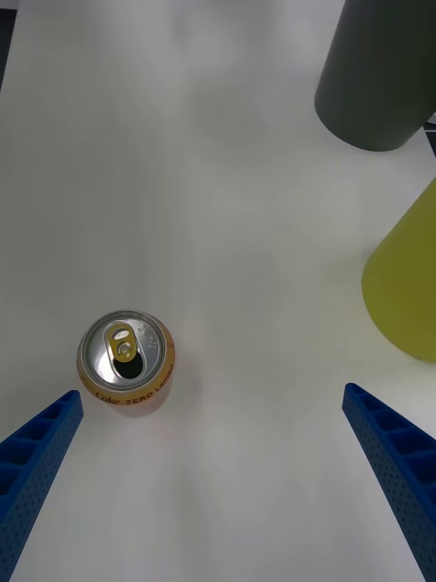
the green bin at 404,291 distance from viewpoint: 354 millimeters
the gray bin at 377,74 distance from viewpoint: 429 millimeters
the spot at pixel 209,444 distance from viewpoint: 334 millimeters
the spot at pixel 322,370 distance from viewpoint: 383 millimeters
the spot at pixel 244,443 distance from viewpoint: 340 millimeters
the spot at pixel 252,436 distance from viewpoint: 344 millimeters
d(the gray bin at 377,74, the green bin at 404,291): 276 millimeters
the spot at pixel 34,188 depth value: 416 millimeters
